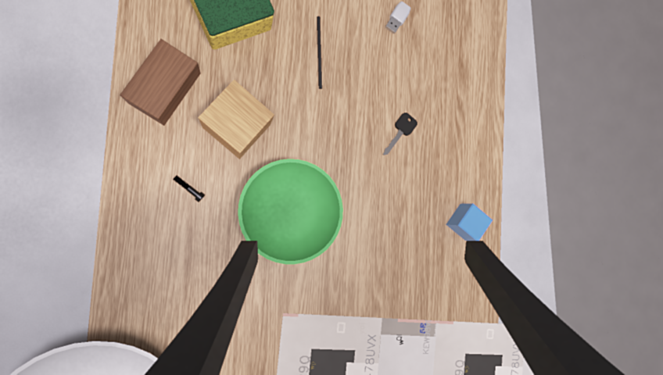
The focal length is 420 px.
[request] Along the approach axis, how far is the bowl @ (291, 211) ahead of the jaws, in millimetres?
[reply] about 241 mm
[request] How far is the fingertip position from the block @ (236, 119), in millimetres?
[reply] about 239 mm
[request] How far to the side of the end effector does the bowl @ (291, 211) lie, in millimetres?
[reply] left: 48 mm
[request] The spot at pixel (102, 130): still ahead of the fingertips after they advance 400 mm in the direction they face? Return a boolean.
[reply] false
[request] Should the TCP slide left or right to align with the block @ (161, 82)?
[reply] left
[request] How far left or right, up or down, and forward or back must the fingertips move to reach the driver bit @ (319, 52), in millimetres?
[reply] left: 23 mm, then up: 65 mm, then forward: 302 mm
